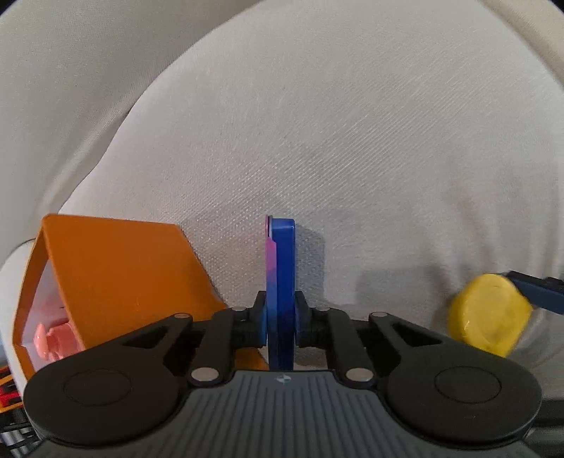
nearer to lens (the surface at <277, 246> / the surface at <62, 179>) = the surface at <277, 246>
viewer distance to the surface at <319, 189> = 0.150 m
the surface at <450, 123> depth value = 0.127 m
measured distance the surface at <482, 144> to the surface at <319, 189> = 0.107 m
